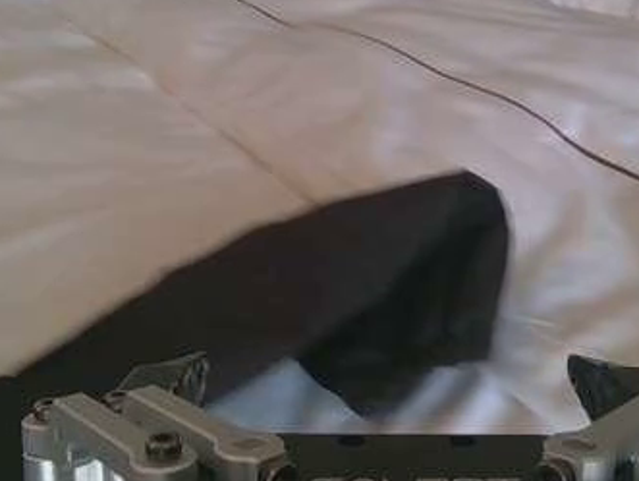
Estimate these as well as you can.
Input: What's the depth to the surface at (448, 62) in cm? Round it. Just the number.
Output: 73
Input: Is the surface at (109, 329) nearer the camera than the surface at (632, 252), or is it the reverse?
Output: surface at (109, 329)
Input: how far apart the surface at (338, 391) and the surface at (109, 329)
[cm] Round it. Just the number.
Output: 12
Input: What depth does the camera see the surface at (506, 240) at in cm? Round it. Just the number.
Output: 42
Input: Is the surface at (425, 281) or the surface at (224, 203) the nearer one?
Output: surface at (425, 281)
Input: Please report the distance between the lens and the surface at (338, 391). [cm] Round it. Just the number.
Output: 40
Input: Distance, the surface at (224, 203) to the surface at (632, 252) in cm? Round it. Just the number.
Output: 31
